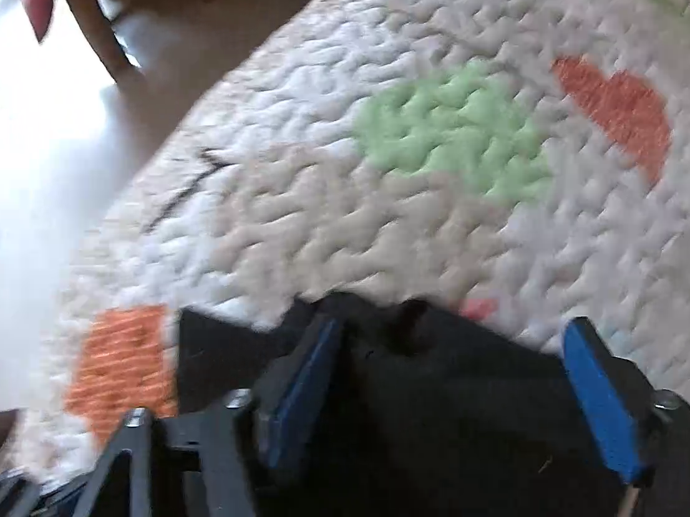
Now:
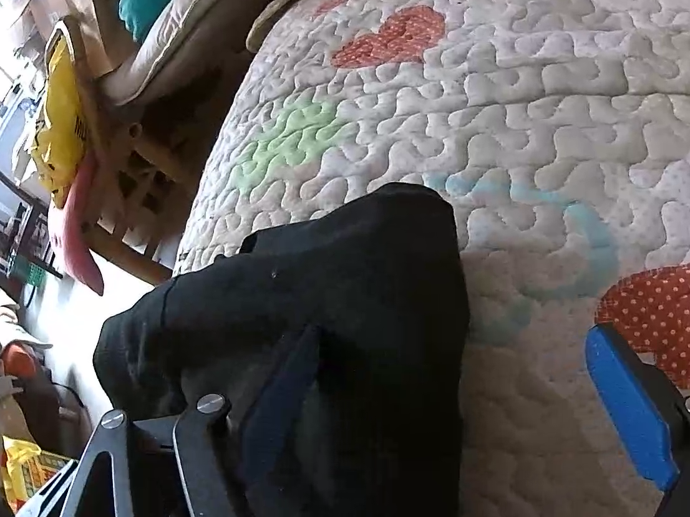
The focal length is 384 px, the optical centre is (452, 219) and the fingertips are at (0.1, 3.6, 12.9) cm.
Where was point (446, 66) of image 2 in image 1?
[667, 210]
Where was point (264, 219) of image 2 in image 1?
[404, 240]
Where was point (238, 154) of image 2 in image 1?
[376, 81]
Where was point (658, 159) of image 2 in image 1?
out of view
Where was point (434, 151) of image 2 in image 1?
[617, 294]
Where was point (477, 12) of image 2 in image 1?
out of view
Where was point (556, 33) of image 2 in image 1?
out of view
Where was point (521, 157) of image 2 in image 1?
[668, 347]
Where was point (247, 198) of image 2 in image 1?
[380, 176]
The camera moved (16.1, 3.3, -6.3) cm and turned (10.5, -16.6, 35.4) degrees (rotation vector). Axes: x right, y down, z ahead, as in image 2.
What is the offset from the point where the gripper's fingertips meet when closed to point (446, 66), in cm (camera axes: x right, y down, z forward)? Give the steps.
Match in image 1: (667, 210)
Lens distortion: significant, but it mostly cancels in the depth
Corrected for the turn = (667, 210) rotated by (-10.5, 16.6, -35.4) degrees = (795, 95)
Disparity in x = 795 - 446 = 349 px
Pixels from centre = 795 - 452 = 343 px
Depth = (focal length × move right - pixels from centre × move ahead) / disparity = (384 × 16.1 - 343 × (-6.3)) / 349 = (6182.4 - (-2160.9)) / 349 = 8343.3 / 349 = 23.9 cm
Right of the camera ≈ -0.4 cm
Down from the camera ≈ -10.1 cm
Offset = (right, down, depth) - fingertips = (-0.4, -10.1, 23.9) - (0.1, 3.6, 12.9) = (-0.5, -13.7, 11.0) cm
Between the fingers? no
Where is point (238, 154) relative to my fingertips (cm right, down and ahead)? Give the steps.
Match in image 1: (376, 81)
Lens distortion: too large to triangulate
Estimated depth ≈ 26.9 cm
Right of the camera ≈ -17.1 cm
Down from the camera ≈ -5.2 cm
Offset = (right, down, depth) - fingertips = (-17.1, -5.2, 26.9) - (0.1, 3.6, 12.9) = (-17.2, -8.8, 14.0) cm
Between the fingers? no
